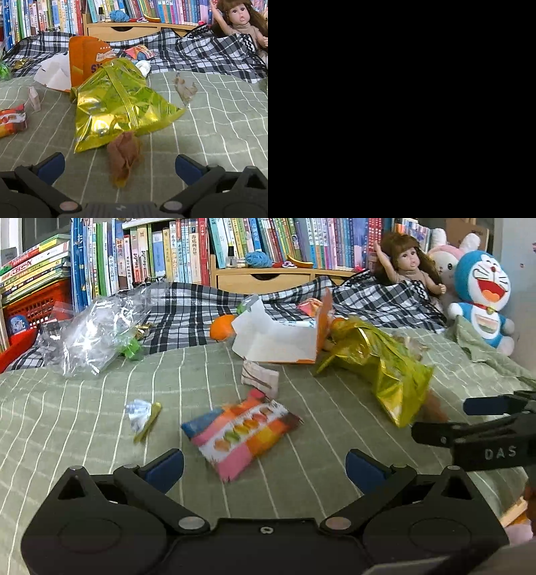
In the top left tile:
[request] Which one is farther, camera-wise: pixel column 30, row 15 or the brown wrapper seen at column 123, row 157?
[reply] Pixel column 30, row 15 is more distant.
[request] In the actual world, the brown wrapper seen at column 123, row 157 is how far from pixel column 213, row 158?
[reply] Just about 0.098 m.
[request] i need the depth for pixel column 213, row 158
[reply] The camera is 0.176 m from pixel column 213, row 158.
[request] Measure pixel column 234, row 134 to pixel column 177, row 125, straight line.
[reply] Roughly 0.079 m.
[request] what depth is pixel column 177, row 125 at
[reply] It's 0.224 m away.
[request] How far is pixel column 234, row 134 from where the picture was taken?
[reply] Somewhere near 0.205 m.
[request] I need to know: is pixel column 258, row 179 over 0.1 m from the camera? Reply YES or NO.
[reply] NO.
[request] Determine whether pixel column 167, row 16 is positioned farther from the camera than pixel column 165, row 164. Reply YES or NO.
[reply] YES.
